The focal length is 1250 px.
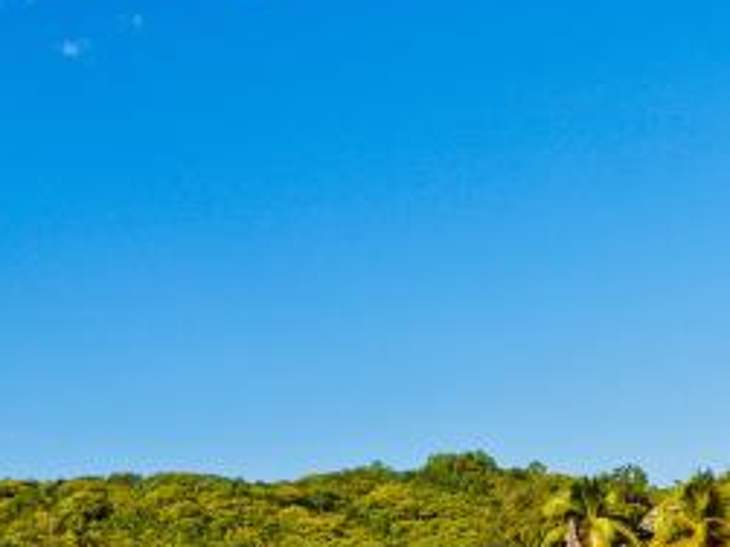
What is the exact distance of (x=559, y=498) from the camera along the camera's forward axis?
59900 mm

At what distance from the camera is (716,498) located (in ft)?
161

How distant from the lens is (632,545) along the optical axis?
5928cm

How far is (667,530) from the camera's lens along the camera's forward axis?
4954 centimetres

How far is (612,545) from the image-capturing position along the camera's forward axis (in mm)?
59550

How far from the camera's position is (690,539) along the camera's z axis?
1933 inches
